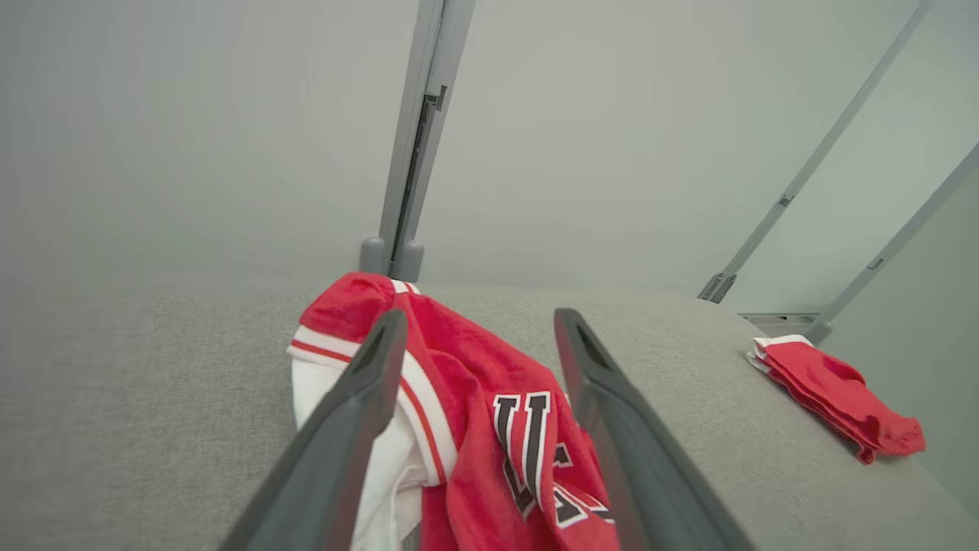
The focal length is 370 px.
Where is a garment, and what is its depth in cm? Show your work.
Position in the image: (505, 473)
Edge pixels: (384, 472), (548, 370)
Size in the image = √((548 - 384)² + (472 - 370)²) = 193 px
Physical size ≈ 9.7 cm
Depth = focal length · physical size / size in the image = 370 · 9.7 / 193 = 18.6 cm
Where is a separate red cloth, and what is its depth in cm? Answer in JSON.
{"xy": [821, 379], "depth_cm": 40.8}
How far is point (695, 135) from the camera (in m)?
0.78
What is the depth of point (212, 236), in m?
0.57
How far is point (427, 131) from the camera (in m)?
0.60
